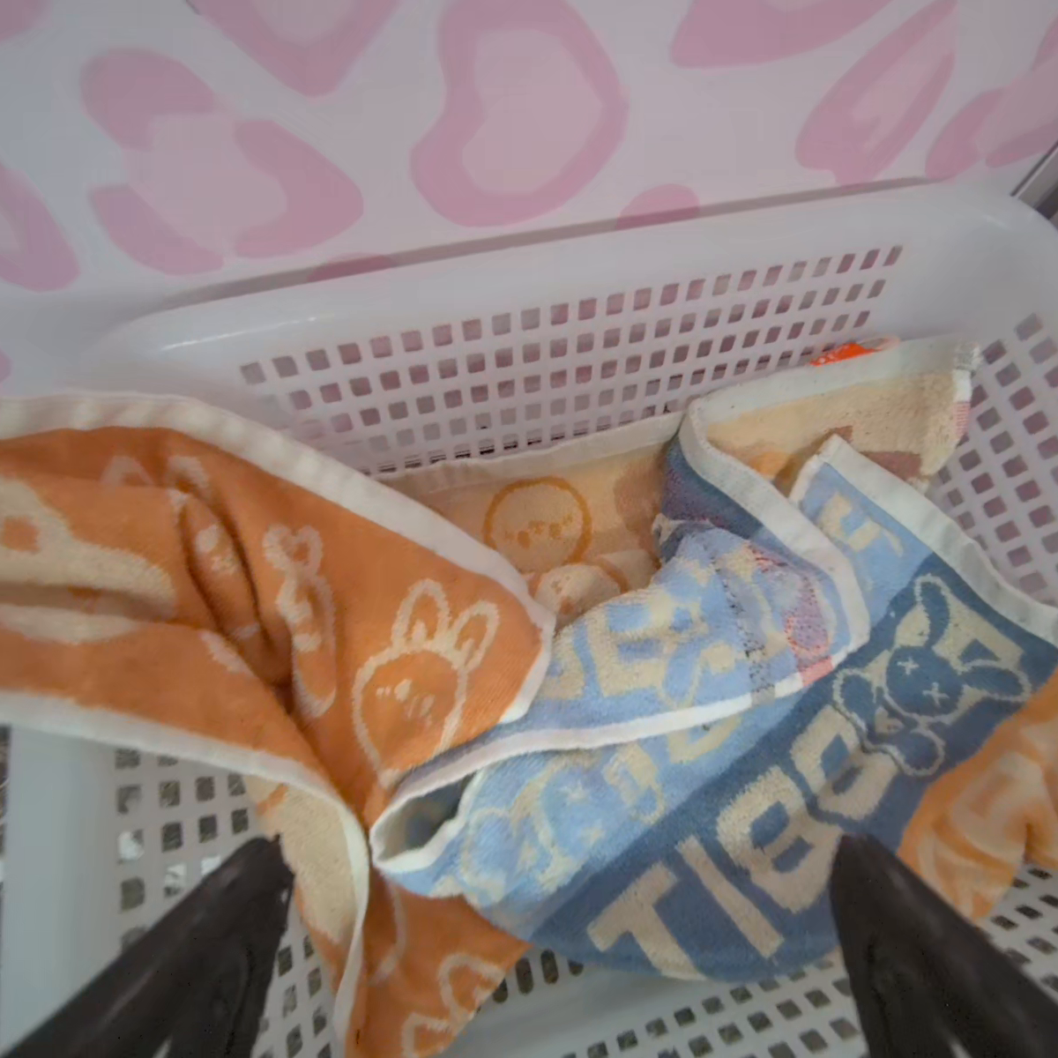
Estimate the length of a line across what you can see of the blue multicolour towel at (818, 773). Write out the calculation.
Physical size ≈ 19.9 cm
Edges: (657, 972), (989, 564)
Size in pixels = √((989 − 657)² + (972 − 564)²) = 526 px
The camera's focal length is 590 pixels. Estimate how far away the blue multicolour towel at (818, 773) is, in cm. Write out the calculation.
Distance = focal length × physical size / size in pixels = 590 × 19.9 / 526 = 22.3 cm
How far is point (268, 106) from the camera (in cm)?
16.5
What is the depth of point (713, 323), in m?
0.23
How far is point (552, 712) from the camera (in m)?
0.20
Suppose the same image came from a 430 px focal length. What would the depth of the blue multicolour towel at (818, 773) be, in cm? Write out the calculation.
Distance = focal length × physical size / size in pixels = 430 × 19.9 / 526 = 16.3 cm
